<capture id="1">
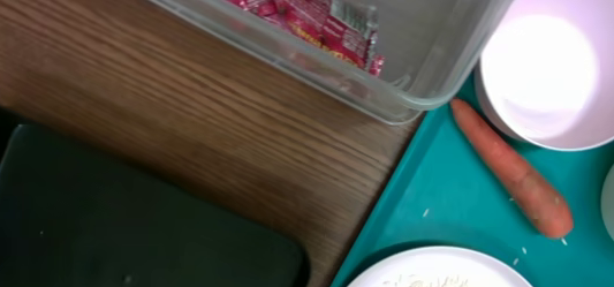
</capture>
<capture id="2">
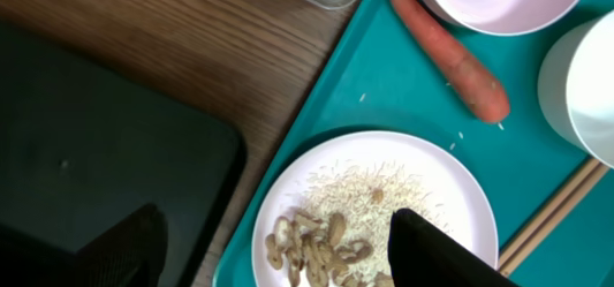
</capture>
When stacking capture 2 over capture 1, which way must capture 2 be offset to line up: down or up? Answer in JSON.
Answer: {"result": "down"}
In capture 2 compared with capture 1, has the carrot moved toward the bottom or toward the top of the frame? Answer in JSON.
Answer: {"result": "toward the top"}
